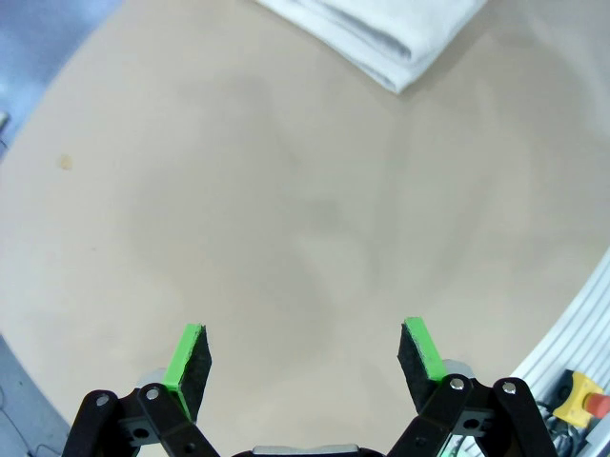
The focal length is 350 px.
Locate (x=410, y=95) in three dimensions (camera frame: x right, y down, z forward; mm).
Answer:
(99, -129, 294)

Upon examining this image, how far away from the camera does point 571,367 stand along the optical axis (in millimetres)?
430

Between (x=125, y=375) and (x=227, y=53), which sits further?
(x=125, y=375)

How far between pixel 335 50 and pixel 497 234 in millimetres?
233

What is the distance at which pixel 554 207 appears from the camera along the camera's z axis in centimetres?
29.2

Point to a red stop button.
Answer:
[581,405]

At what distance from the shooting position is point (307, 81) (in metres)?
0.297

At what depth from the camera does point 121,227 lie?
1.022 ft

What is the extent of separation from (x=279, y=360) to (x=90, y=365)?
22.2 cm

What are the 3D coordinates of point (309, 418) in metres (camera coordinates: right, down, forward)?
(0.006, 0.183, 0.311)

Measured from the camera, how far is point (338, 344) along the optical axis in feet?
1.008

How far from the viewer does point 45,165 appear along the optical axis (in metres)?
0.313

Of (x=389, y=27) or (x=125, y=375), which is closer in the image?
(x=389, y=27)

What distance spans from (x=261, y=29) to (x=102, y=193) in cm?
22.9

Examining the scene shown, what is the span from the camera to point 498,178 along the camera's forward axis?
0.294m

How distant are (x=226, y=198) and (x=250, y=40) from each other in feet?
0.515

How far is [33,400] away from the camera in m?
1.227
